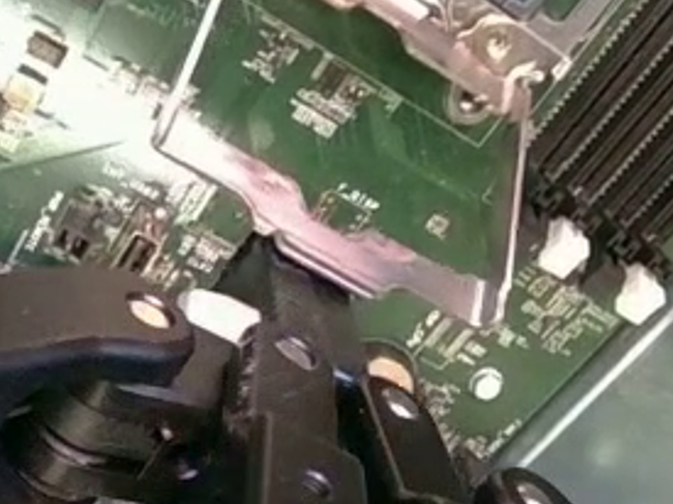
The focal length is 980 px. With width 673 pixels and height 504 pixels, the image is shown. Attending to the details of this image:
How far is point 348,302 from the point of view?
0.532ft

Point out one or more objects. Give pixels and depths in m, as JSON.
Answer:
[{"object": "cpu cover", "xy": [478, 94], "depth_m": 0.199}]

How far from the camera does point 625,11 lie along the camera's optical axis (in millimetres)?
195

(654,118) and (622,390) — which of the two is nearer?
(654,118)

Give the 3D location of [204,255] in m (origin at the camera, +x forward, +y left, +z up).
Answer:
(0.212, 0.029, -0.001)

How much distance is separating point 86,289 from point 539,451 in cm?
15.0

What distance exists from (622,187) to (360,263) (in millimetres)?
71

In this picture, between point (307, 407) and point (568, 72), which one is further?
point (568, 72)

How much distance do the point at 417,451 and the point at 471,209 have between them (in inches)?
3.95

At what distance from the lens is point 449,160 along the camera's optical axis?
0.677ft

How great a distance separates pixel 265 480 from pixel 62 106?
127mm

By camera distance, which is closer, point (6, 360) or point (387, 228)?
point (6, 360)

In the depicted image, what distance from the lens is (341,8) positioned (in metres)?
0.191

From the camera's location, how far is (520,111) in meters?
0.201

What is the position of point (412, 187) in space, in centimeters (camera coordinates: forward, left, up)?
(20.9, -1.5, 1.3)

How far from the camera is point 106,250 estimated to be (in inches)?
8.22

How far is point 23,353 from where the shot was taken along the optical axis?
93mm

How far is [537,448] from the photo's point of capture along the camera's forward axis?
0.234 m
